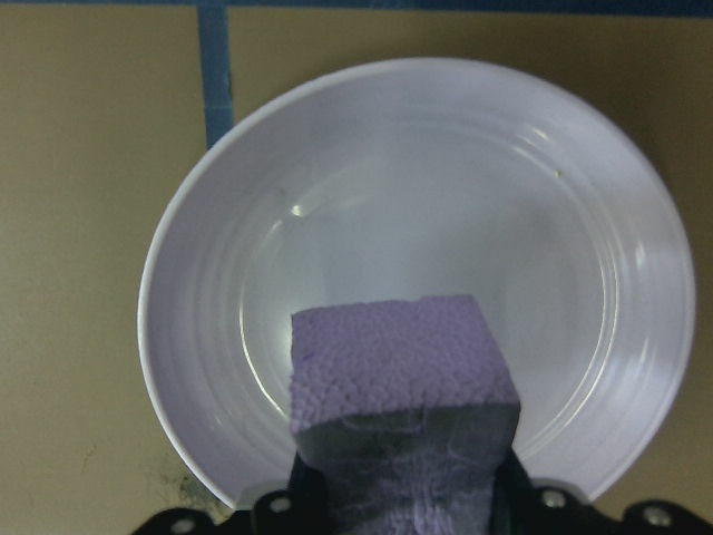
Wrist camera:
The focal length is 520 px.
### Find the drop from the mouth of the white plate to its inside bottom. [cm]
About 2.4 cm.

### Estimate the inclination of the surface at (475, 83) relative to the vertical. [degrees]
About 49°.

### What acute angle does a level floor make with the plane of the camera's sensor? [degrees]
About 19°.

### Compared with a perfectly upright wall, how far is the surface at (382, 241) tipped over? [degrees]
About 89°.

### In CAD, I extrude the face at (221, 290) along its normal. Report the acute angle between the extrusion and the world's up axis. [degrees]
About 26°.

